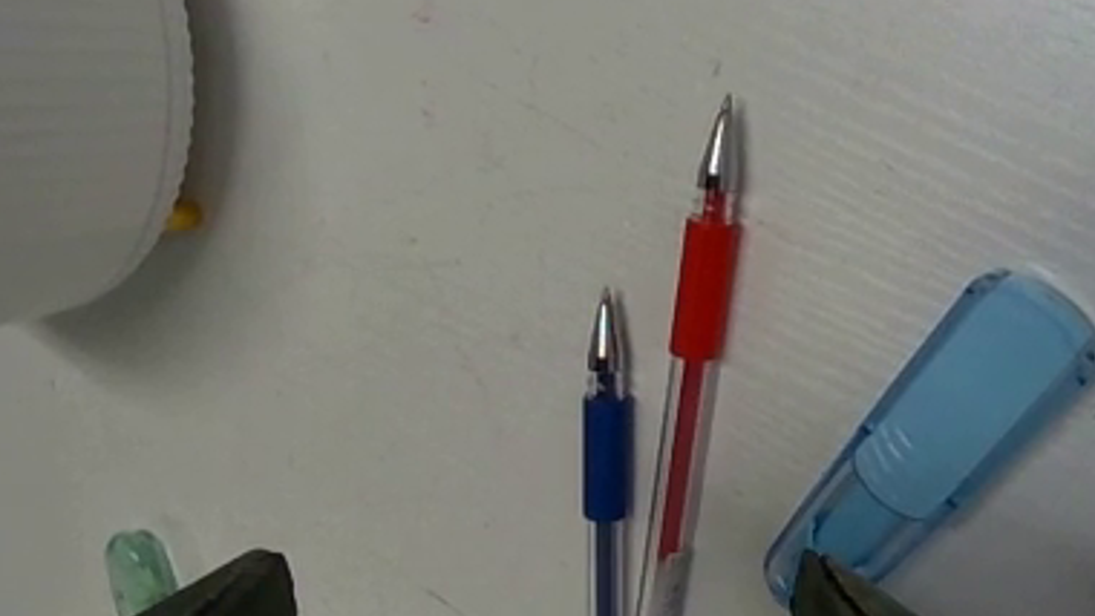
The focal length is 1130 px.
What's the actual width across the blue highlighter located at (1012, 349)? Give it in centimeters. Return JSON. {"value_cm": 2.6}
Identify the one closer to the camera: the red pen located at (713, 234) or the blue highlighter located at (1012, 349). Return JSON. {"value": "blue highlighter"}
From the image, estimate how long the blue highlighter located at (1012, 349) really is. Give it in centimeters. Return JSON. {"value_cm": 8.6}
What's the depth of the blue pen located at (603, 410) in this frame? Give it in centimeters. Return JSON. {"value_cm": 25.8}
